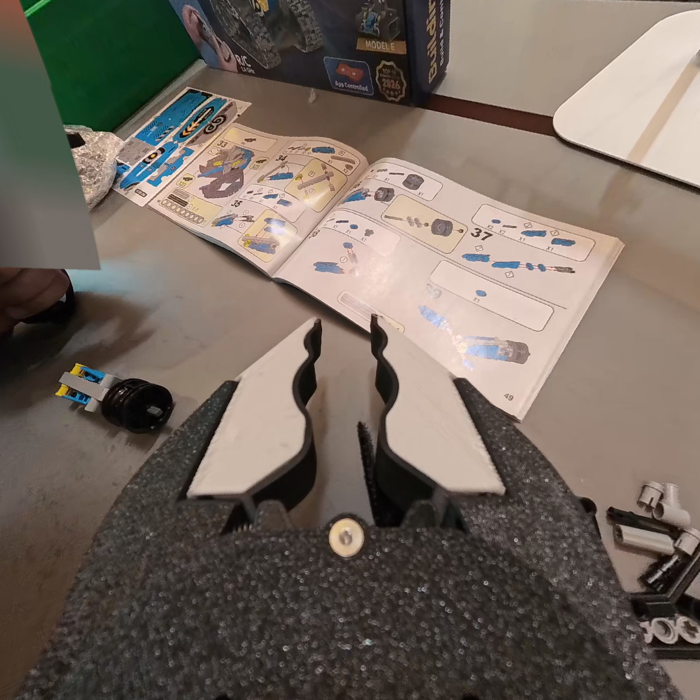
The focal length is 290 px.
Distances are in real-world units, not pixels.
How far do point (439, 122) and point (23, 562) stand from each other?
42.7 centimetres

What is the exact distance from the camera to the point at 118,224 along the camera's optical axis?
0.966ft

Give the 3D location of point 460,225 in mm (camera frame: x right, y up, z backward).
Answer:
(74, 83, -197)

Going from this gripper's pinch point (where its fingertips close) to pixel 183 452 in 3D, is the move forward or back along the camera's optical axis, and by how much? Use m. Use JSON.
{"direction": "back", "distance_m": 0.082}

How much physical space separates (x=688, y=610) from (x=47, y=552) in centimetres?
31.3

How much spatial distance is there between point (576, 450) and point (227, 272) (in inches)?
9.93

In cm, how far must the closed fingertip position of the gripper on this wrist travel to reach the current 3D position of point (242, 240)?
12.7

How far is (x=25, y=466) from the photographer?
204mm

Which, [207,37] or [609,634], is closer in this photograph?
[609,634]

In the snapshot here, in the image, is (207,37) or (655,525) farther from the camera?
(207,37)

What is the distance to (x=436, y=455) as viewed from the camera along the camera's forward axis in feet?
0.230

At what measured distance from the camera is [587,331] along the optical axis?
15.8 cm

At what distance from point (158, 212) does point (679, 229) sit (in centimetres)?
39.6

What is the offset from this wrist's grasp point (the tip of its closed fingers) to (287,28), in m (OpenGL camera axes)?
(-0.056, 0.281, -0.118)

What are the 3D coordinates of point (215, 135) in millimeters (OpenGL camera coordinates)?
(-146, 234, -319)

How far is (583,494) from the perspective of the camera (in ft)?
0.431

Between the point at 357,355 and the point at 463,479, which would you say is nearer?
the point at 463,479

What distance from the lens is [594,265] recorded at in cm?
16.9

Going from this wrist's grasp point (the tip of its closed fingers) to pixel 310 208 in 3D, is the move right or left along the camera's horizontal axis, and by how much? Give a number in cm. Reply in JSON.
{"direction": "left", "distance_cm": 3.0}

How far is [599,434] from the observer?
0.139 m

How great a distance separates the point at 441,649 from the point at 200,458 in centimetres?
5.8

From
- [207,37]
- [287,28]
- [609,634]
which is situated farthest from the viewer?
[207,37]

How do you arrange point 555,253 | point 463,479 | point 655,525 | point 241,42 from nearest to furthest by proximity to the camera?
point 463,479, point 655,525, point 555,253, point 241,42

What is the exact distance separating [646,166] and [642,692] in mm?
264

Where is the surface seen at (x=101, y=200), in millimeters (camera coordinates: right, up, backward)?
(-269, 162, -318)

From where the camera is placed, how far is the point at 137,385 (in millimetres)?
178

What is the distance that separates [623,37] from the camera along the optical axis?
0.783 feet
